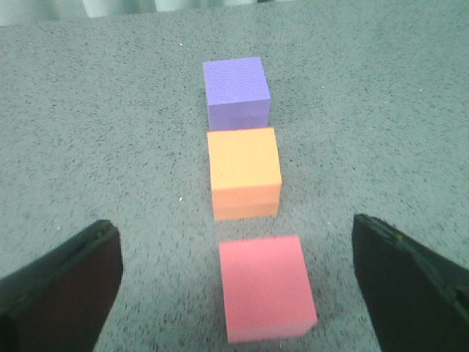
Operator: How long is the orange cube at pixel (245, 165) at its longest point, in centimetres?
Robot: Around 8.0 centimetres long.
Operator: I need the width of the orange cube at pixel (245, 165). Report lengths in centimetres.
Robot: Somewhere near 5.7 centimetres.
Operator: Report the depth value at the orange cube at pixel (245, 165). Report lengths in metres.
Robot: That's 0.296 metres.
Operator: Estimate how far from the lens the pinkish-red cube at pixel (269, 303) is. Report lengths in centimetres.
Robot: Roughly 23.7 centimetres.
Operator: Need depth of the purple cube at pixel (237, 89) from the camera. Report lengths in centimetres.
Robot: That's 34.6 centimetres.
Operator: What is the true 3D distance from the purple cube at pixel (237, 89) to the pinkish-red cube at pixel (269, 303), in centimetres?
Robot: Estimated: 19.6 centimetres.
